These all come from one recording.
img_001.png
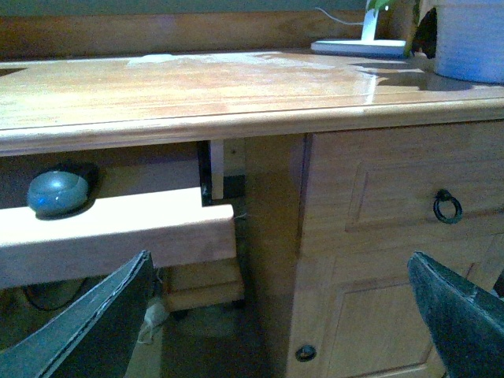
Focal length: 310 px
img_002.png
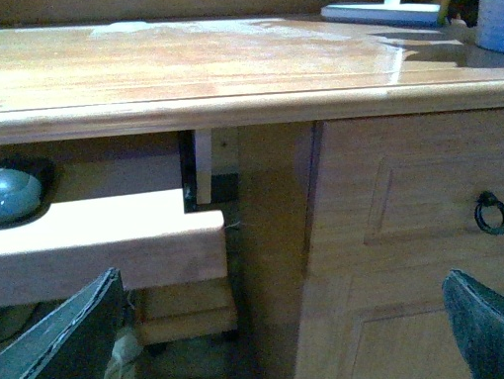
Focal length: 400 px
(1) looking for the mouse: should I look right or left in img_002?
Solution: Left.
